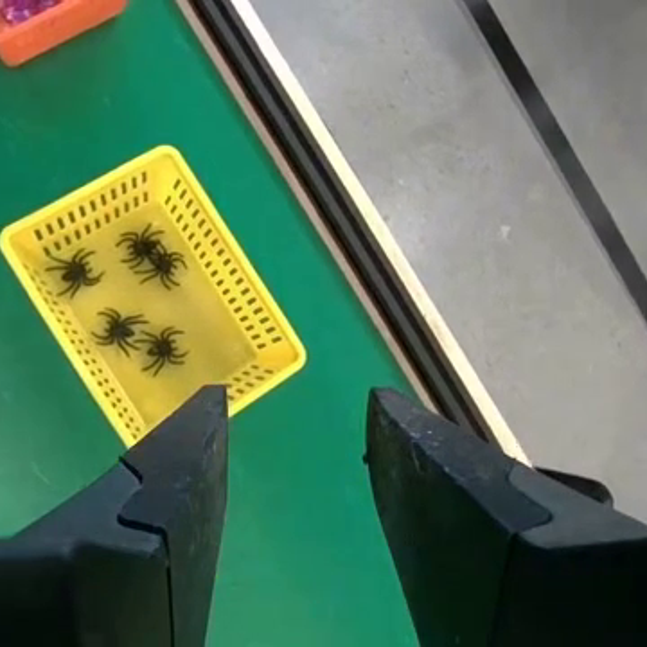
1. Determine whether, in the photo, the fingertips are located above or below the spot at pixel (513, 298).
below
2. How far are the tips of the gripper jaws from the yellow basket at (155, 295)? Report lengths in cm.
28.4
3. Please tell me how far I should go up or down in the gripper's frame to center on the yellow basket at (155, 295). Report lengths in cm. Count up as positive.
-6.2
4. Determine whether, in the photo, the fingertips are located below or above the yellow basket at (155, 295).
below
